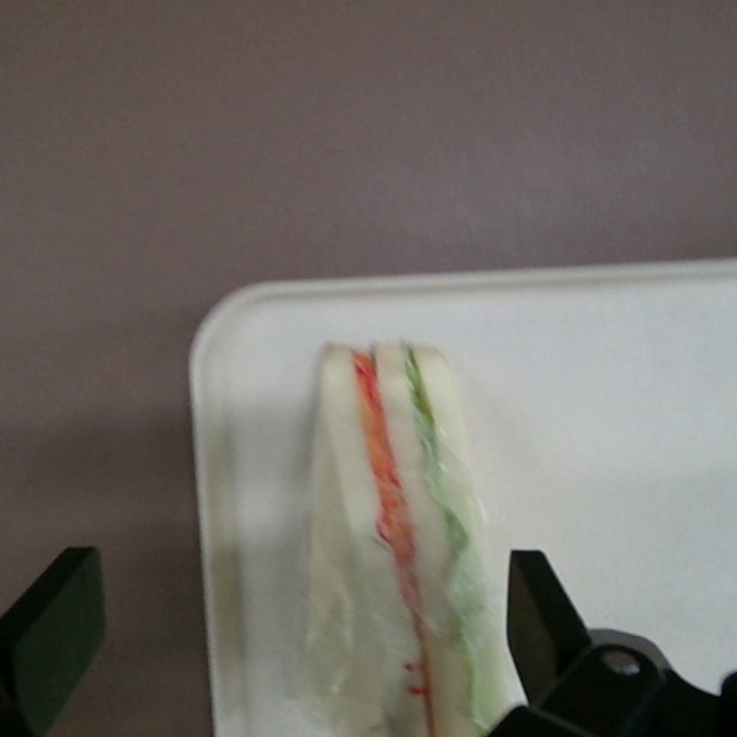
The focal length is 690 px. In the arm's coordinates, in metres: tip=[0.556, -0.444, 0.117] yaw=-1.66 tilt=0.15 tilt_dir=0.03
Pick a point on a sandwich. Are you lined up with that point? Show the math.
Sandwich: at (393, 563)
Where the gripper would land: (325, 505)
Gap right in the picture ≈ 0.021 m
Gap up in the picture ≈ -0.012 m
Picture right, in the arm's axes = (cos(yaw), sin(yaw)) = (cos(-1.66), sin(-1.66)) = (-0.089, -0.996)
Picture up, in the arm's axes = (-sin(yaw), cos(yaw)) = (0.996, -0.089)
Move = gap right × picture right + gap up × picture up = 0.021 × (-0.089, -0.996) + (-0.012) × (0.996, -0.089) = (-0.014, -0.020) m
Goal = tip + move = (0.556, -0.444) + (-0.014, -0.020) = (0.542, -0.464) m
Distance to move = √((-0.014)² + (-0.020)²) = 0.024 m
Lined up (within 0.02 m)? 0.024 ≥ 0.02, so no
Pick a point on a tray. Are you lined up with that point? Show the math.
Tray: at (713, 439)
Where the gripper would land: (325, 505)
Gap right in the picture ≈ 0.153 m
Gap up in the picture ≈ 0.009 m
Picture right, in the arm's axes = (cos(yaw), sin(yaw)) = (cos(-1.66), sin(-1.66)) = (-0.089, -0.996)
Picture up, in the arm's axes = (-sin(yaw), cos(yaw)) = (0.996, -0.089)
Move = gap right × picture right + gap up × picture up = 0.153 × (-0.089, -0.996) + 0.009 × (0.996, -0.089) = (-0.005, -0.153) m
Goal = tip + move = (0.556, -0.444) + (-0.005, -0.153) = (0.551, -0.597) m
Distance to move = √((-0.005)² + (-0.153)²) = 0.153 m
Lined up (within 0.02 m)? 0.153 ≥ 0.02, so no
